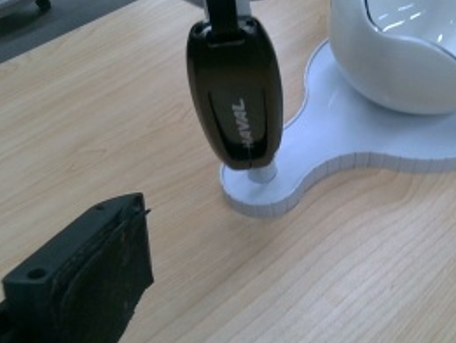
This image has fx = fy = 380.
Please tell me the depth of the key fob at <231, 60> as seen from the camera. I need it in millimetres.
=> 155 millimetres
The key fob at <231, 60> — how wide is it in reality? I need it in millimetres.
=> 39 millimetres
